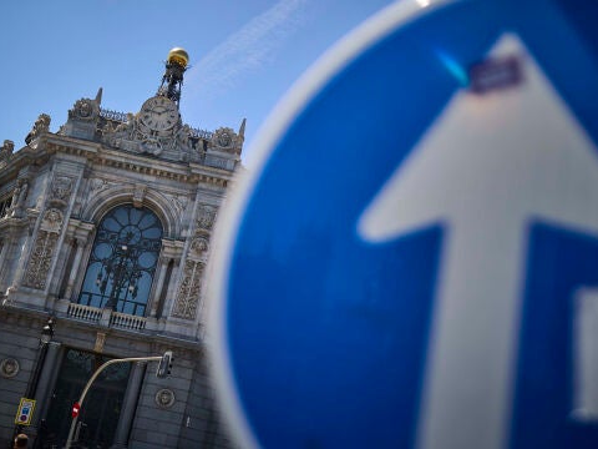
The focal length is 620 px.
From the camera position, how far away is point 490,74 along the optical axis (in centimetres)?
139

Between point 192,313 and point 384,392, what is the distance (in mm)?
25994

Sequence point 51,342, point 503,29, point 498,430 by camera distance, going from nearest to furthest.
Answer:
point 498,430 < point 503,29 < point 51,342

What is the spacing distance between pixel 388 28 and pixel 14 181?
1344 inches

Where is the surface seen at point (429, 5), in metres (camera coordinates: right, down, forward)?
(0.31, -0.52, 1.47)

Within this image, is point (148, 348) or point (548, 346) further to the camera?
point (148, 348)

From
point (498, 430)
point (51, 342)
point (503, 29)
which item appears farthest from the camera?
point (51, 342)

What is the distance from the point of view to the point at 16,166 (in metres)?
31.4

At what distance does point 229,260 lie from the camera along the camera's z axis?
1.47 meters

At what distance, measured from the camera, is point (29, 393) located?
25001mm

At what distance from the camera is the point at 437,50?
1441mm

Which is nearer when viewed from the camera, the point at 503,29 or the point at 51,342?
the point at 503,29

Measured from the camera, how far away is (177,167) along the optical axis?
28081mm

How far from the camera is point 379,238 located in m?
1.37

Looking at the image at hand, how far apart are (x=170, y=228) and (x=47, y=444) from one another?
33.1 feet

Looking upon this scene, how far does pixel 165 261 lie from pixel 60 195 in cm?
554

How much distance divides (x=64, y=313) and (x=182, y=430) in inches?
279

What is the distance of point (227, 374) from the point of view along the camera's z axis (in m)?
1.43

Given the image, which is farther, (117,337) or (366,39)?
(117,337)

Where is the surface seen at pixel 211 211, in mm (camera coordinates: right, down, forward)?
(-3968, -591, 27894)

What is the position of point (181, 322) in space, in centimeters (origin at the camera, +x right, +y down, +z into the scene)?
(-505, 419, 2648)

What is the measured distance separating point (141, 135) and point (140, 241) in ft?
16.3

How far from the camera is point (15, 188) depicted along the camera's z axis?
3064 cm
